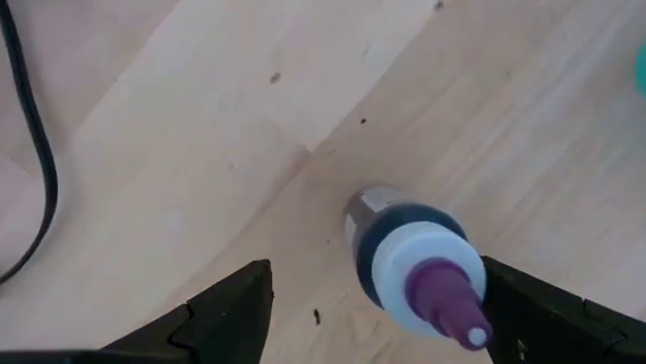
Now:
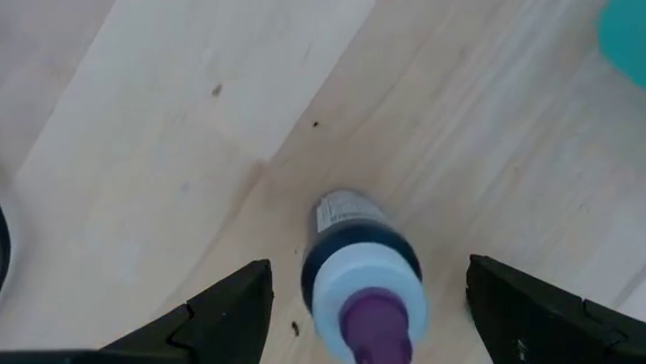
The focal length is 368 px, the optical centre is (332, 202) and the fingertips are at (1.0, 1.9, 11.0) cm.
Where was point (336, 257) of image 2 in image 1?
[397, 233]
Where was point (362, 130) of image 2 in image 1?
[406, 133]
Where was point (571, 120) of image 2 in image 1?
[604, 148]
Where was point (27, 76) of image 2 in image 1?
[99, 44]
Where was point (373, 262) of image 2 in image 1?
[437, 234]
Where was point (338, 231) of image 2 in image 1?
[396, 211]
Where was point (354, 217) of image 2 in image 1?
[408, 201]
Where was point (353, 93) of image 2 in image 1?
[402, 96]
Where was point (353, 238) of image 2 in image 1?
[410, 217]
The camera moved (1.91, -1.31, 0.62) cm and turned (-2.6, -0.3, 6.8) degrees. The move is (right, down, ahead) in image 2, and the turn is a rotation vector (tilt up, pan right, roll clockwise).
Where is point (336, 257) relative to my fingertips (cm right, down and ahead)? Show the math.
In image 1: (397, 233)
Lens distortion: small
With the camera's turn undone = (397, 233) rotated by (2.6, 0.3, -6.8) degrees = (401, 208)
Shift in x = 401 - 336 = 65 px
Pixels from centre = 401 - 332 = 69 px
Depth = (focal length * move right - pixels from centre * move ahead) / shift = (368 * 1.91 - 69 * 0.62) / 65 = (702.88 - 42.78) / 65 = 660.1 / 65 = 10.2 cm
Right of the camera = (x - centre x) * depth / focal length = (336 - 332) * 10.2 / 368 = 0.1 cm
Down from the camera = (y - centre y) * depth / focal length = (257 - 202) * 10.2 / 368 = 1.5 cm
Offset = (right, down, depth) - fingertips = (0.1, 1.5, 10.2) - (1.0, 1.9, 11.0) = (-0.9, -0.4, -0.8) cm
Between the fingers? yes
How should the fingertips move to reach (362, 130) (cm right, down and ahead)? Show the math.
In image 1: (406, 133)
Lens distortion: small
With the camera's turn undone = (406, 133) rotated by (2.6, 0.3, -6.8) degrees = (399, 107)
Shift in x = 399 - 362 = 37 px
Pixels from centre = 399 - 332 = 67 px
Depth = (focal length * move right - pixels from centre * move ahead) / shift = (368 * 1.91 - 67 * 0.62) / 37 = (702.88 - 41.54) / 37 = 661.34 / 37 = 17.9 cm
Right of the camera = (x - centre x) * depth / focal length = (362 - 332) * 17.9 / 368 = 1.5 cm
Down from the camera = (y - centre y) * depth / focal length = (130 - 202) * 17.9 / 368 = -3.5 cm
Offset = (right, down, depth) - fingertips = (1.5, -3.5, 17.9) - (1.0, 1.9, 11.0) = (0.5, -5.4, 6.9) cm
Between the fingers? no
